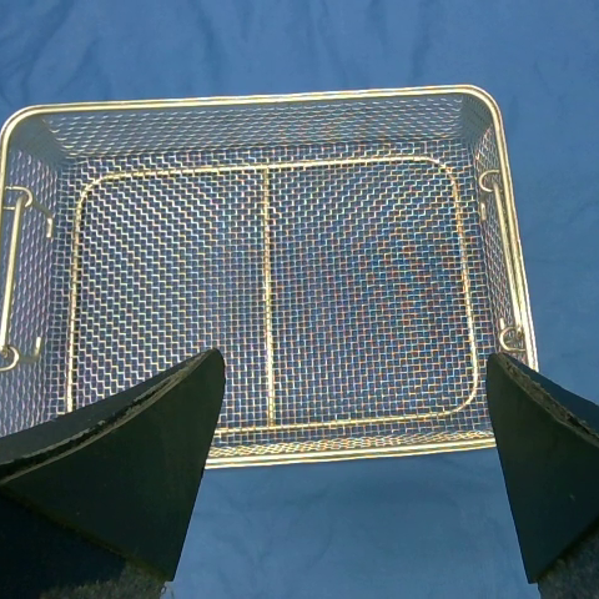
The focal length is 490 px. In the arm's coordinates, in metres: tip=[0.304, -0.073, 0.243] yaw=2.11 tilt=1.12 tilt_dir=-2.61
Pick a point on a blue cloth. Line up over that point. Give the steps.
Blue cloth: at (404, 527)
Spot straight below the gripper: (360, 398)
Error right in the image ≈ 0.034 m
Error up in the image ≈ -0.090 m
Image right, in the arm's axes = (cos(yaw), sin(yaw)) = (cos(2.11), sin(2.11)) = (-0.513, 0.858)
Image up, in the arm's axes = (-sin(yaw), cos(yaw)) = (-0.858, -0.513)
Move = error right · image right + error up · image up = 0.034 · (-0.513, 0.858) + (-0.090) · (-0.858, -0.513) = (0.060, 0.075) m
New position = tip + move = (0.304, -0.073) + (0.060, 0.075) = (0.364, 0.002) m
Distance to move = √(0.060² + 0.075²) = 0.096 m
Lined up before the move (within 0.02 m)? 0.096 ≥ 0.02, so no
